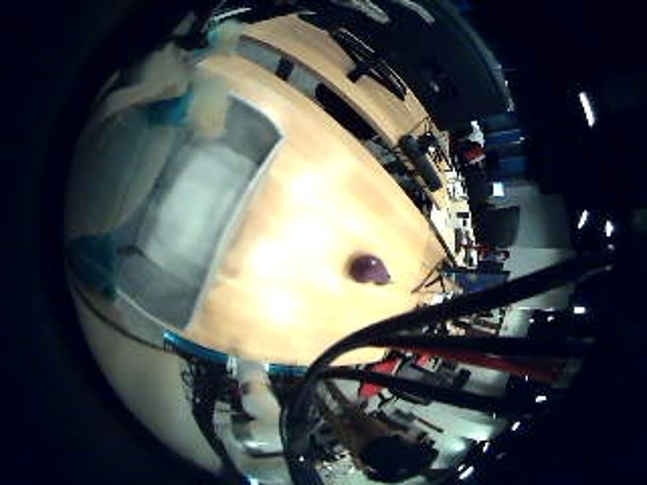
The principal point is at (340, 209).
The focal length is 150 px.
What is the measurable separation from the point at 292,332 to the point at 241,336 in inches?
5.58

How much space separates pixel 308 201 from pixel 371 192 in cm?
23.3

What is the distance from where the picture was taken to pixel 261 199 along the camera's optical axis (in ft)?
1.089

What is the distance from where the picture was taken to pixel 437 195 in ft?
2.293

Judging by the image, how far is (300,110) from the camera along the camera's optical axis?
1.246ft

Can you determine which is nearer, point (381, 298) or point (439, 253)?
point (381, 298)

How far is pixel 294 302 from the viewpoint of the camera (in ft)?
1.196

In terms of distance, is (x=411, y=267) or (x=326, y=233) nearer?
(x=326, y=233)

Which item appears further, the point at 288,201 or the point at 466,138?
the point at 466,138

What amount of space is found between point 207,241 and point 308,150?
342 millimetres

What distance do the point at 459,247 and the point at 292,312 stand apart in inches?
56.83

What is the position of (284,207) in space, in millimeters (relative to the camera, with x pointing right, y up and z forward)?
(-138, 32, 362)

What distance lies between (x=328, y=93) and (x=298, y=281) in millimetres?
875

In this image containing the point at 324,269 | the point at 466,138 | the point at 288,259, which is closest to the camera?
the point at 288,259

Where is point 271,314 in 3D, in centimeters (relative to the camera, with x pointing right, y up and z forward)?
(-17.5, -24.4, 33.0)

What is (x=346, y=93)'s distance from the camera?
39.9cm

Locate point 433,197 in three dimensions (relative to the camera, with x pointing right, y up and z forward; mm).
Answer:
(467, 114, 670)

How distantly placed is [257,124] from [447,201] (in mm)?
1273

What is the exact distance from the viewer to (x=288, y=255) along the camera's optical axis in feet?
1.193

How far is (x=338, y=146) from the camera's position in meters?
0.451

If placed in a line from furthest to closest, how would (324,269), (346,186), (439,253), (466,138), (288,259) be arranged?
(466,138) → (439,253) → (346,186) → (324,269) → (288,259)

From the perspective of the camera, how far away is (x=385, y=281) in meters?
0.482

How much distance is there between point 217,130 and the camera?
229 millimetres
